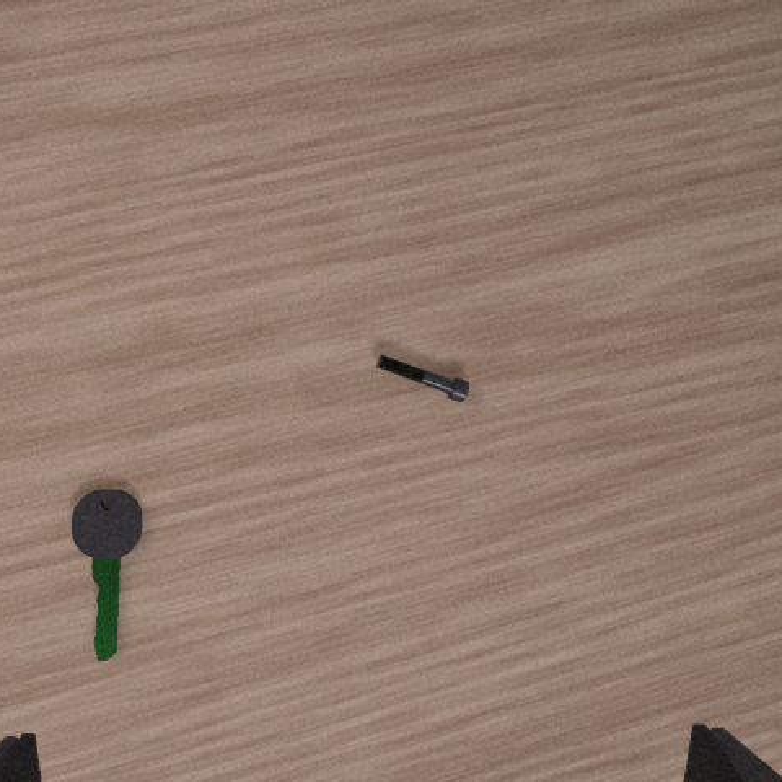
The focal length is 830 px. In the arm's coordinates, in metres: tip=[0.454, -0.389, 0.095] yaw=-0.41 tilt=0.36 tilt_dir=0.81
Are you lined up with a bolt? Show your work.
Bolt: pixel (426, 378)
Going straight down, the gripper lands at: (285, 591)
Offset right in the image ≈ 0.048 m
Offset up in the image ≈ 0.071 m
Image right, in the arm's axes = (cos(yaw), sin(yaw)) = (cos(-0.41), sin(-0.41)) = (0.917, -0.399)
Image up, in the arm's axes = (-sin(yaw), cos(yaw)) = (0.399, 0.917)
Move = offset right × image right + offset up × image up = 0.048 × (0.917, -0.399) + 0.071 × (0.399, 0.917) = (0.072, 0.046) m
New position = tip + move = (0.454, -0.389) + (0.072, 0.046) = (0.526, -0.343) m
Length of the move = √(0.072² + 0.046²) = 0.085 m
Lined up (within 0.02 m)? 0.085 ≥ 0.02, so no
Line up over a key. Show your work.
Key: pixel (106, 553)
Going straight down, the gripper lands at: (285, 591)
Offset right in the image ≈ -0.057 m
Offset up in the image ≈ 0.017 m
Image right, in the arm's axes = (cos(yaw), sin(yaw)) = (cos(-0.41), sin(-0.41)) = (0.917, -0.399)
Image up, in the arm's axes = (-sin(yaw), cos(yaw)) = (0.399, 0.917)
Move = offset right × image right + offset up × image up = -0.057 × (0.917, -0.399) + 0.017 × (0.399, 0.917) = (-0.045, 0.038) m
New position = tip + move = (0.454, -0.389) + (-0.045, 0.038) = (0.409, -0.351) m
Length of the move = √((-0.045)² + 0.038²) = 0.059 m
Lined up to begin with (within 0.02 m)? 0.059 ≥ 0.02, so no
